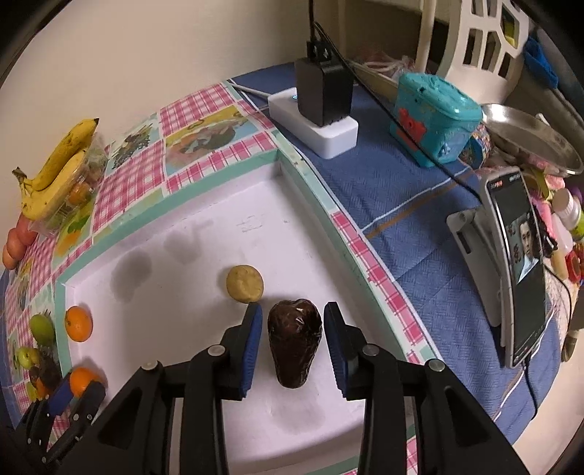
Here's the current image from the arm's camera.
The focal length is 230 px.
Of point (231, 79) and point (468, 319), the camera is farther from point (231, 79).
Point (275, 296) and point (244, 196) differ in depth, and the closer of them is point (275, 296).
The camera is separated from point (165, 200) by 6.5 inches.
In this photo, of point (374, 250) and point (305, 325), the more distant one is point (374, 250).
